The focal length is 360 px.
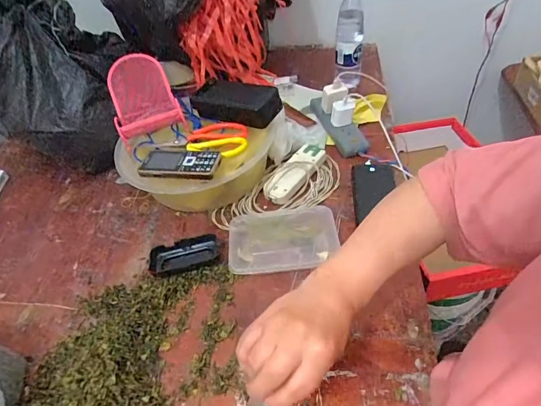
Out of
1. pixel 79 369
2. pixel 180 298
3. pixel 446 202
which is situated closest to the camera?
pixel 446 202

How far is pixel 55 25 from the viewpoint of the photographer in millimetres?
694

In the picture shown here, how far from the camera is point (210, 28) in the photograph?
75.1cm

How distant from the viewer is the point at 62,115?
69.0cm

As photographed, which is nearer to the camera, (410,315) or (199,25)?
(410,315)

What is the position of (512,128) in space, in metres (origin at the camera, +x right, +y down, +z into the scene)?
(0.586, -0.179, 0.857)

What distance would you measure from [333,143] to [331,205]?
0.169m

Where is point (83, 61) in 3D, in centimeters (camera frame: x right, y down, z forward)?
(-34.2, -25.9, 69.6)

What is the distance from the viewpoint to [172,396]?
1.471 feet

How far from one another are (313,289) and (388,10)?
2.264 feet

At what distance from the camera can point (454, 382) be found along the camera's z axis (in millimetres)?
309

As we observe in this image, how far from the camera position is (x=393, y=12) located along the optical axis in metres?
0.788

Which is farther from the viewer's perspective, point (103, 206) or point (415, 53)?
point (415, 53)

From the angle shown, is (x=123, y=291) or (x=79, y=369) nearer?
(x=79, y=369)

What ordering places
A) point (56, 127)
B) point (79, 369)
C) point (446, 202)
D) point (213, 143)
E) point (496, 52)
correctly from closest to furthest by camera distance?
point (446, 202)
point (79, 369)
point (213, 143)
point (56, 127)
point (496, 52)

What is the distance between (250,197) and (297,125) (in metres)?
0.184

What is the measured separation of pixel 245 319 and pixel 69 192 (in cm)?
46.4

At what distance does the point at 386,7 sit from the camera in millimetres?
762

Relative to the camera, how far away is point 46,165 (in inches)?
31.97

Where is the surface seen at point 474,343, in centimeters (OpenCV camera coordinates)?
(18.1, 12.4, 30.8)

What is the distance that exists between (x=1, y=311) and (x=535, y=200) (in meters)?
0.693

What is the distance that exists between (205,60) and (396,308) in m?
0.627

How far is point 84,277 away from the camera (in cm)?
58.9
